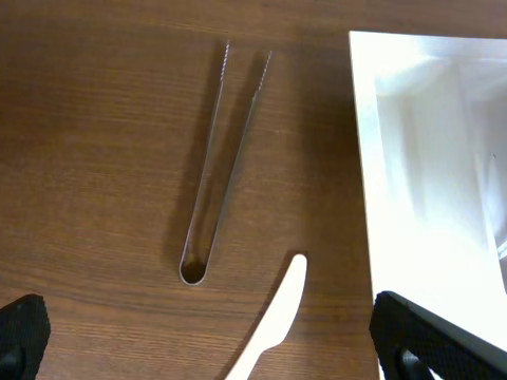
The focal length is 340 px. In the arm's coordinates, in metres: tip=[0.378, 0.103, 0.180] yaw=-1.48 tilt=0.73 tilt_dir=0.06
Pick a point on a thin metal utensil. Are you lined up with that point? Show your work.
Thin metal utensil: pixel (188, 280)
Going straight down, the gripper lands at: (204, 295)
Offset right in the image ≈ -0.013 m
Offset up in the image ≈ 0.012 m
Image right, in the arm's axes = (cos(yaw), sin(yaw)) = (cos(-1.48), sin(-1.48)) = (0.091, -0.996)
Image up, in the arm's axes = (-sin(yaw), cos(yaw)) = (0.996, 0.091)
Move = offset right × image right + offset up × image up = -0.013 × (0.091, -0.996) + 0.012 × (0.996, 0.091) = (0.011, 0.014) m
Target = tip + move = (0.378, 0.103) + (0.011, 0.014) = (0.389, 0.117) m
Length of the move = √(0.011² + 0.014²) = 0.018 m
Lined up (within 0.02 m)? 0.018 < 0.02, so yes
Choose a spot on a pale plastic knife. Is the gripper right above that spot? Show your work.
Pale plastic knife: pixel (273, 327)
Going straight down, the gripper lands at: (204, 295)
Offset right in the image ≈ 0.055 m
Offset up in the image ≈ -0.024 m
Image right, in the arm's axes = (cos(yaw), sin(yaw)) = (cos(-1.48), sin(-1.48)) = (0.091, -0.996)
Image up, in the arm's axes = (-sin(yaw), cos(yaw)) = (0.996, 0.091)
Move = offset right × image right + offset up × image up = 0.055 × (0.091, -0.996) + (-0.024) × (0.996, 0.091) = (-0.019, -0.057) m
Target = tip + move = (0.378, 0.103) + (-0.019, -0.057) = (0.359, 0.046) m
Length of the move = √((-0.019)² + (-0.057)²) = 0.060 m
Lined up (within 0.02 m)? 0.060 ≥ 0.02, so no
